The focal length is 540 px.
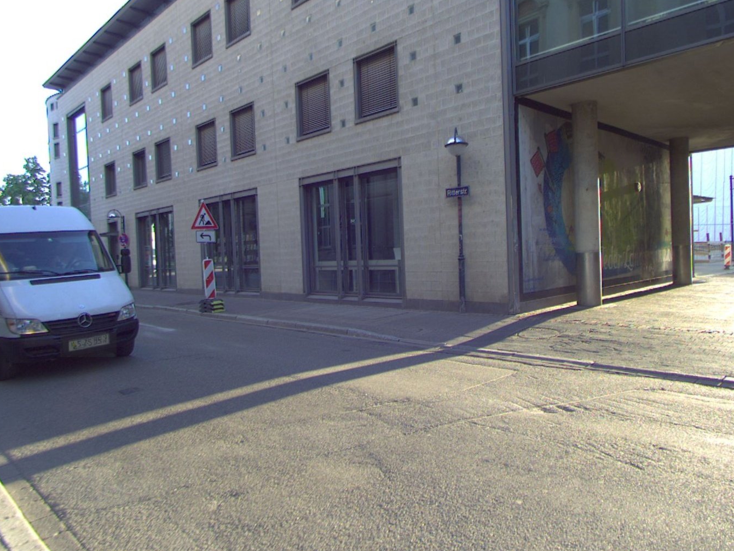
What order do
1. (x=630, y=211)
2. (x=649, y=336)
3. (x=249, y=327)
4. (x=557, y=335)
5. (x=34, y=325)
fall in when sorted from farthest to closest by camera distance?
(x=630, y=211)
(x=249, y=327)
(x=557, y=335)
(x=649, y=336)
(x=34, y=325)

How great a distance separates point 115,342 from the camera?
7.62 meters

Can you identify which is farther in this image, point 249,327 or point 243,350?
point 249,327

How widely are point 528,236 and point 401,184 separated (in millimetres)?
3209

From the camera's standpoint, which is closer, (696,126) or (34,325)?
(34,325)

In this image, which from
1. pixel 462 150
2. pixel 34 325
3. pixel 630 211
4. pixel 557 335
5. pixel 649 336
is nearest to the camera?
pixel 34 325

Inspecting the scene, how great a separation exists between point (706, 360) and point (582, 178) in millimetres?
5790

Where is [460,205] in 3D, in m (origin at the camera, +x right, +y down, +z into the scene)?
(1.95, -1.42, 11.49)

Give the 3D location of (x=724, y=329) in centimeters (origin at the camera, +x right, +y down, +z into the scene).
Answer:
(521, 76, 825)

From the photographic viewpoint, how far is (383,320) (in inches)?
433

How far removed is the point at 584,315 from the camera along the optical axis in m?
10.2

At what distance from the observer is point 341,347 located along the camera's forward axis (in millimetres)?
8884

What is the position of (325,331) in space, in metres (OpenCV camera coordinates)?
(-0.84, 1.09, 10.94)

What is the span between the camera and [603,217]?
13.8 metres

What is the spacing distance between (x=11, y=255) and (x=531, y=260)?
948 centimetres

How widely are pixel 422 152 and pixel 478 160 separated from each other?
4.88ft

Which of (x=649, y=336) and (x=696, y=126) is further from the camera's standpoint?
(x=696, y=126)

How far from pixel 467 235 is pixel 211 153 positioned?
11239 mm

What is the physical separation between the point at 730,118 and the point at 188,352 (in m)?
14.7

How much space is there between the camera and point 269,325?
1211cm

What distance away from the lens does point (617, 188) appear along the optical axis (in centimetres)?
1436

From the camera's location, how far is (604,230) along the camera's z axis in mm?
13814

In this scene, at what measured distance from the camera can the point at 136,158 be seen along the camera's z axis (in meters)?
23.8
